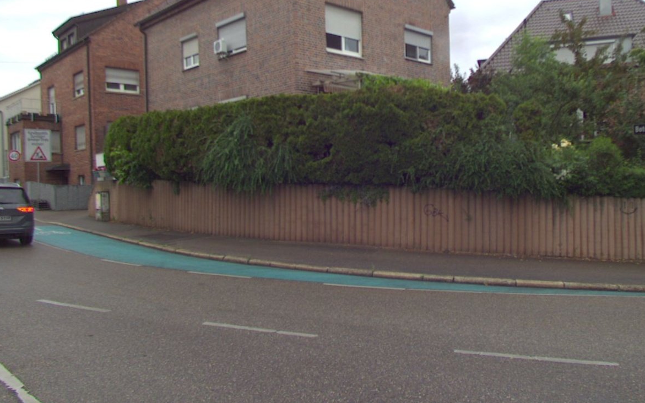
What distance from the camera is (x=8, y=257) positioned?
43.3 ft

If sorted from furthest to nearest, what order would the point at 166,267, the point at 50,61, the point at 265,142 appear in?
the point at 50,61 → the point at 265,142 → the point at 166,267

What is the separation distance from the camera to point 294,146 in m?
14.7

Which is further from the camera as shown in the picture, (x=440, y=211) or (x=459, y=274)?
(x=440, y=211)

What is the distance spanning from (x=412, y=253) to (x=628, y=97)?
1290 cm

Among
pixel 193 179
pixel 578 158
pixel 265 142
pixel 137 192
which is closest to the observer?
pixel 578 158

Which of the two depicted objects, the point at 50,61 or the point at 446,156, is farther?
the point at 50,61

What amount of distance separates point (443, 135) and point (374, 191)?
91.5 inches

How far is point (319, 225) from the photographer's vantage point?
1507 cm

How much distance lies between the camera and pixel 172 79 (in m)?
23.4

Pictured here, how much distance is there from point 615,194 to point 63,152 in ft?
100

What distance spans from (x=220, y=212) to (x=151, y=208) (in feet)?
12.6

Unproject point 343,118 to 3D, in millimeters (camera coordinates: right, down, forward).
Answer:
(548, -2074, 14079)

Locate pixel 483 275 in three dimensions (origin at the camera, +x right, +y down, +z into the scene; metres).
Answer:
(3.08, 1.38, 10.37)

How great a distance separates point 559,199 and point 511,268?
2969 millimetres

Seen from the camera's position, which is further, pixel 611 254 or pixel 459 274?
pixel 611 254

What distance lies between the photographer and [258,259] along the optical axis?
12.7 meters

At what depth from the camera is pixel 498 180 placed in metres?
13.3

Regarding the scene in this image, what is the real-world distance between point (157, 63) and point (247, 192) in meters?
11.4

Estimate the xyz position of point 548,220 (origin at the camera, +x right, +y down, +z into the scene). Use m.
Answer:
(5.67, 0.46, 13.45)

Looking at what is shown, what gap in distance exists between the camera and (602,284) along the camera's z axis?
9455 mm

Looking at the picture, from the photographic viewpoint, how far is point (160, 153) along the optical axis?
57.8ft

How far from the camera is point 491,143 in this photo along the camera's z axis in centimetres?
1317
